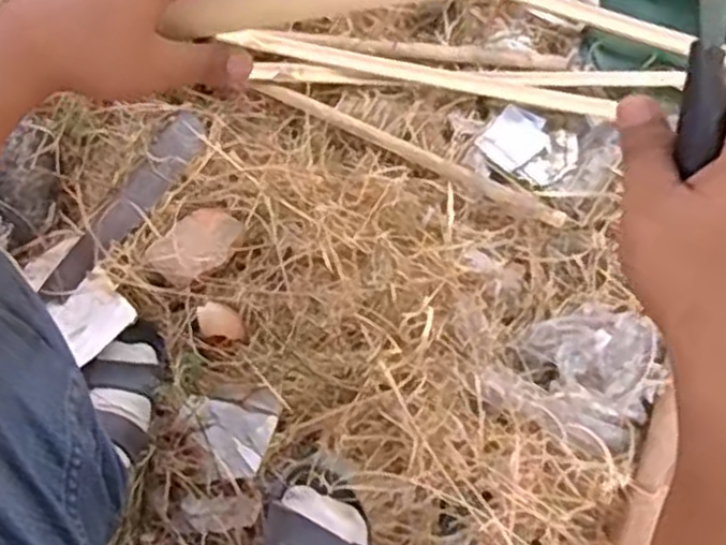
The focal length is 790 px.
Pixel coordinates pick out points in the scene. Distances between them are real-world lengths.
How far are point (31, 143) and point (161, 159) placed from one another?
0.152 meters

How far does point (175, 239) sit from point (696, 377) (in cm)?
56.9

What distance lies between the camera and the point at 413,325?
837mm

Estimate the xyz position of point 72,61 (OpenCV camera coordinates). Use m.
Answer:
(-0.149, -0.108, 0.382)

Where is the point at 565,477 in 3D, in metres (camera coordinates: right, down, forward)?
(0.179, 0.191, 0.807)

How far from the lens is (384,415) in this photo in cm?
80.5

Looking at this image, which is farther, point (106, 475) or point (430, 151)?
point (430, 151)

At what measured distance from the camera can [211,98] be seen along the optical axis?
92.6 centimetres

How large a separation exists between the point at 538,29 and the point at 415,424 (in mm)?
519

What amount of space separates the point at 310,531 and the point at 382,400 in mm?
143

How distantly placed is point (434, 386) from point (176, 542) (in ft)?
0.966

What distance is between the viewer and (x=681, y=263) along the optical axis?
0.373m

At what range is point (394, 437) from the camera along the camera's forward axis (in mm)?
812

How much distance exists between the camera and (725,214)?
0.376 meters

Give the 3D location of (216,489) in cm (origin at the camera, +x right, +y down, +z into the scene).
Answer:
(-14.8, 21.3, 77.3)

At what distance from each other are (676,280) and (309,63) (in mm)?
655

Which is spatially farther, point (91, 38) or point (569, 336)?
point (569, 336)

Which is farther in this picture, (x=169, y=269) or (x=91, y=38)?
(x=169, y=269)

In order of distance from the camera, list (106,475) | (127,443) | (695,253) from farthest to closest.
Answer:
(127,443) → (106,475) → (695,253)

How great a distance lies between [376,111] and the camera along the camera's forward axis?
0.940 m

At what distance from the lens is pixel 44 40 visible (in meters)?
0.368

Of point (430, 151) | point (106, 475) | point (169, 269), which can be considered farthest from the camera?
point (430, 151)

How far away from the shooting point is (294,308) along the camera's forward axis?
834mm
